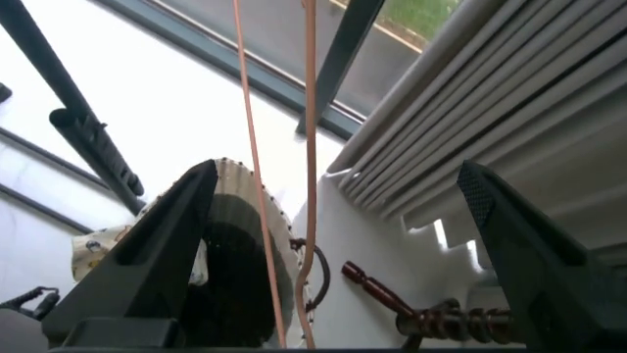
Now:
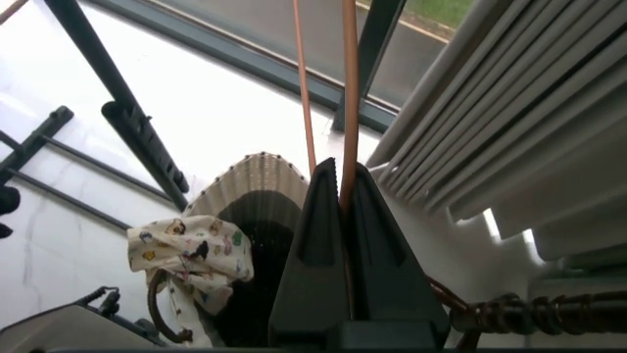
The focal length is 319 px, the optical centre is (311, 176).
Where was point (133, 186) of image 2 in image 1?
[81, 178]
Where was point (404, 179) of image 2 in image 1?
[363, 187]
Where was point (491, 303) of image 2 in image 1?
[433, 310]
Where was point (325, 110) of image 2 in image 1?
[293, 113]
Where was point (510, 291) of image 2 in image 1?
[452, 296]
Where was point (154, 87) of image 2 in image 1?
[109, 71]
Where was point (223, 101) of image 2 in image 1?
[186, 93]
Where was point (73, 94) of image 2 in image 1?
[13, 70]
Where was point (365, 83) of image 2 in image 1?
[332, 90]
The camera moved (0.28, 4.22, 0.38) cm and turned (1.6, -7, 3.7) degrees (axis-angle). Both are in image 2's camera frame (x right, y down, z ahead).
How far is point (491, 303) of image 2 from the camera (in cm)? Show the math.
Same point in image 1: (433, 310)
Lens distortion: small
With the camera's turn undone = (433, 310) rotated by (-1.6, 7, -3.7) degrees = (492, 319)
Shift in y = 319 - 303 = 16 px
Pixels from centre = 319 - 176 = 143 px
Depth = (focal length · move down - pixels from centre · move ahead) / shift = (319 · 4.22 - 143 · 0.38) / 16 = (1346.18 - 54.34) / 16 = 1291.84 / 16 = 80.7 cm
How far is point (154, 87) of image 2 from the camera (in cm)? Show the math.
Same point in image 1: (109, 71)
Lens distortion: small
With the camera's turn undone = (109, 71) rotated by (-1.6, 7, -3.7) degrees = (156, 98)
Shift in y = 98 - 87 = 11 px
Pixels from centre = 98 - 176 = -78 px
Depth = (focal length · move down - pixels from centre · move ahead) / shift = (319 · 4.22 - (-78) · 0.38) / 11 = (1346.18 - (-29.64)) / 11 = 1375.82 / 11 = 125.1 cm
